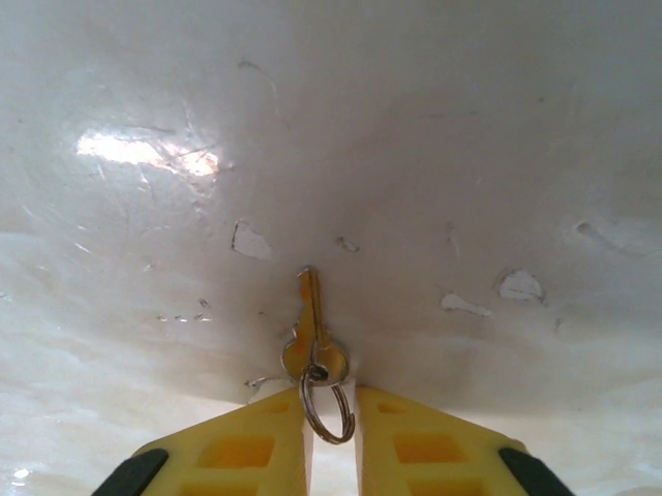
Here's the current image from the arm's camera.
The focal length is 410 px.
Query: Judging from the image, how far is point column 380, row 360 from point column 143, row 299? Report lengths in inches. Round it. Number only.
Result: 2
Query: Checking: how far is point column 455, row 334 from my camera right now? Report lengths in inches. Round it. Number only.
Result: 3
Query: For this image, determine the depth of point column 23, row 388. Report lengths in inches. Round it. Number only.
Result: 4
